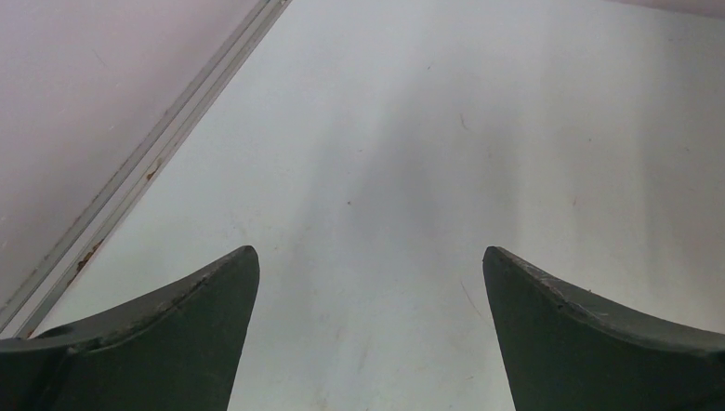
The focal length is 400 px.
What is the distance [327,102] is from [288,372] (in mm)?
219

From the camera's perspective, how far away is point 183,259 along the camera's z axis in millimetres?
261

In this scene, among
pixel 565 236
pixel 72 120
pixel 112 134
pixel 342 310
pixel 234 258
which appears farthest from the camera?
pixel 112 134

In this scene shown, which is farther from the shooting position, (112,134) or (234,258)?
(112,134)

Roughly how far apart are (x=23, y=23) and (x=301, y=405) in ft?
0.97

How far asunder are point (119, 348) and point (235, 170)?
0.24 meters

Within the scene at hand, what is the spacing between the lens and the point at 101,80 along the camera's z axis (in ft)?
1.05

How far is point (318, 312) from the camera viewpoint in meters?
0.24

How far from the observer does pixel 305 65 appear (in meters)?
0.37

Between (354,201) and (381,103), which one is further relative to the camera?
(381,103)

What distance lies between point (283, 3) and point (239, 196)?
0.859ft

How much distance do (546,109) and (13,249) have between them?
0.42 m

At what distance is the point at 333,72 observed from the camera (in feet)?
1.20

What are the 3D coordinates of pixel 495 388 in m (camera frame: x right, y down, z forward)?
(0.073, 0.100, 0.214)

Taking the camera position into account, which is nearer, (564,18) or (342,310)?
(342,310)

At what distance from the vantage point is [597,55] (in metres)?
0.38

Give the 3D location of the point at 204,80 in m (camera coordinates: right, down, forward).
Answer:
(-0.151, -0.120, 0.386)

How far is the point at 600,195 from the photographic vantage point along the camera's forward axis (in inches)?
11.19

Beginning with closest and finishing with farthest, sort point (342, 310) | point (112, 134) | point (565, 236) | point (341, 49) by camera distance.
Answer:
1. point (342, 310)
2. point (565, 236)
3. point (112, 134)
4. point (341, 49)

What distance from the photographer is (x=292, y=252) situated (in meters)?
0.26

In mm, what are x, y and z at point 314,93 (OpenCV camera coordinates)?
(-42, -98, 350)

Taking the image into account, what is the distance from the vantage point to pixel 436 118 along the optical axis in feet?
1.09

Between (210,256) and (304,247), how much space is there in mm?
61
